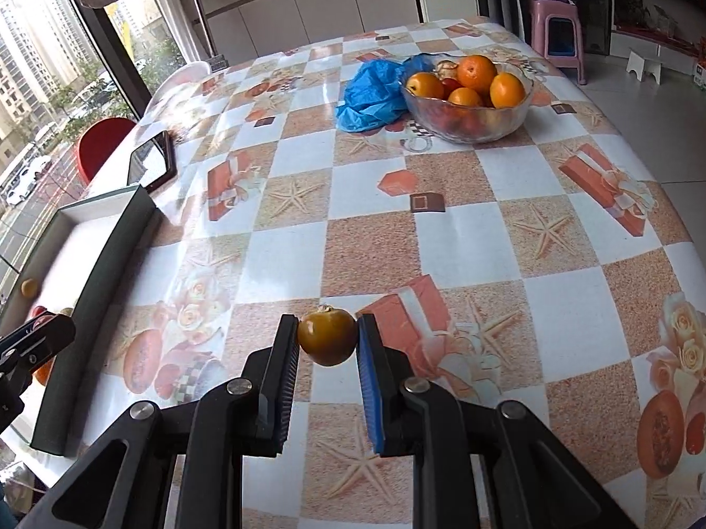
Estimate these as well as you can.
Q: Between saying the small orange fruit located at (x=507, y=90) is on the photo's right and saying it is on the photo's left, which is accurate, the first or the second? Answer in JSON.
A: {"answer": "the first"}
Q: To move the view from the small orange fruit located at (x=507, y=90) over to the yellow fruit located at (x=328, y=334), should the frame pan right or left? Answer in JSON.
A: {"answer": "left"}
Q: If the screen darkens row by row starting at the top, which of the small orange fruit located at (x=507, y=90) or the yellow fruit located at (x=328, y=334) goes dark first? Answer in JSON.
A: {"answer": "the small orange fruit"}
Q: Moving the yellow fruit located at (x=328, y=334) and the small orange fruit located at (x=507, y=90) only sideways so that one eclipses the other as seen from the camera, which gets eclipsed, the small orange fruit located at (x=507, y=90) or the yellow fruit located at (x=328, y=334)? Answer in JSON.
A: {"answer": "the small orange fruit"}
